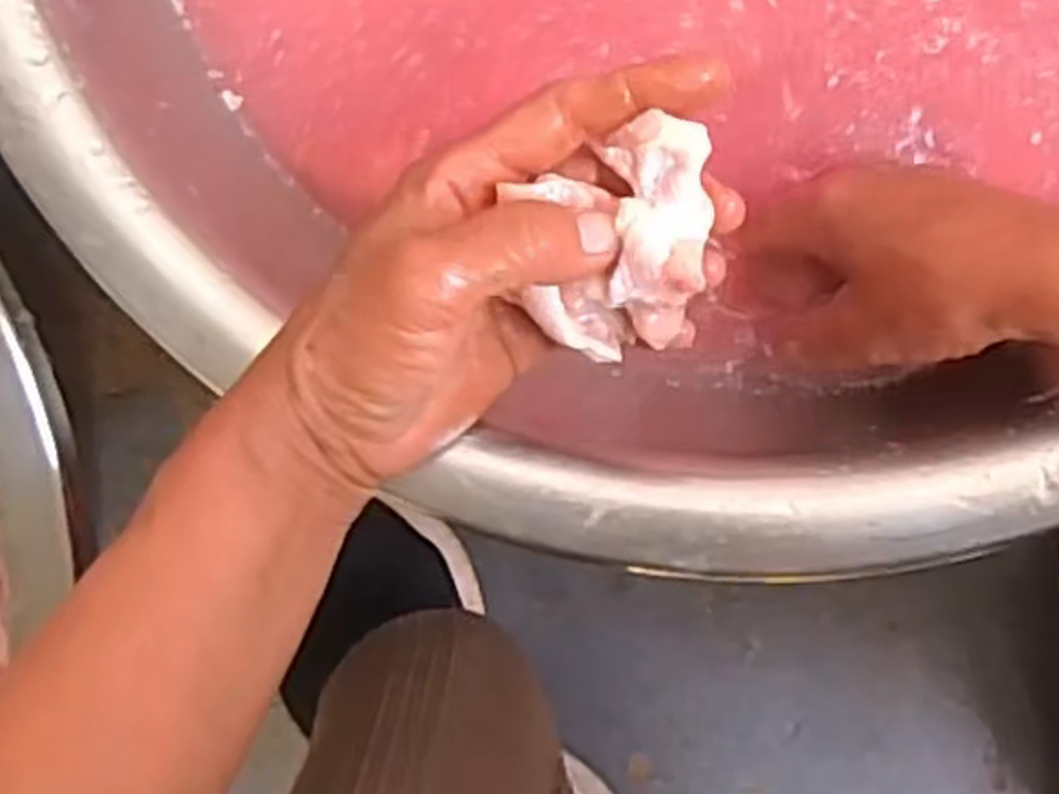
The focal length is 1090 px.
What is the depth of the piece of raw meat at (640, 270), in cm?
30.6
